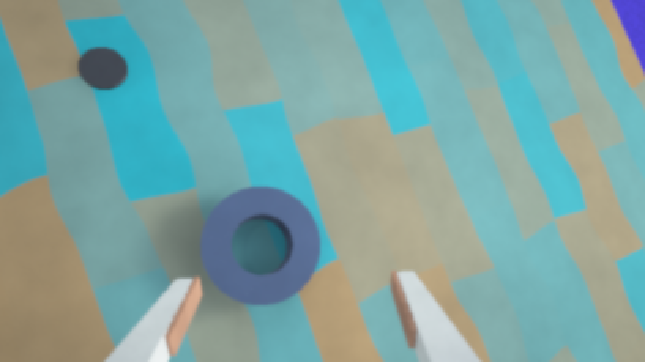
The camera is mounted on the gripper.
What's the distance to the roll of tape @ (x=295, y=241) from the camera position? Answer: 205 mm
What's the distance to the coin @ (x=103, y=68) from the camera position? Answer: 210 mm
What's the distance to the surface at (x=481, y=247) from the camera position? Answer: 256 mm
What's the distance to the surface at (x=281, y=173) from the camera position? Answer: 229 mm
